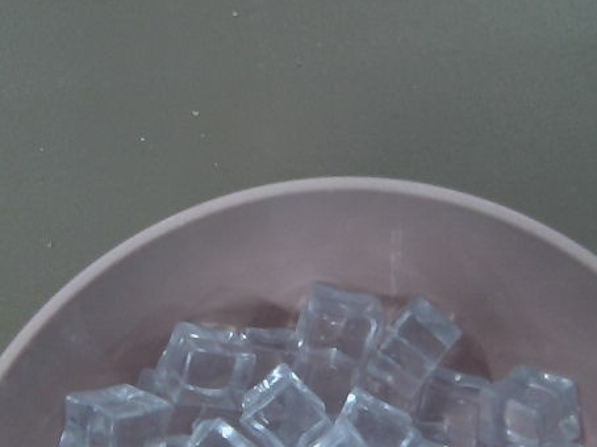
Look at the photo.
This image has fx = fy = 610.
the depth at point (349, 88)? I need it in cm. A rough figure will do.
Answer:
27 cm
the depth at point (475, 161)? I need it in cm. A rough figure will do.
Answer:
26 cm
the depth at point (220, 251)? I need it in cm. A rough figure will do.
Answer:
17 cm
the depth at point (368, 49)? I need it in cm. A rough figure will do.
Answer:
27 cm
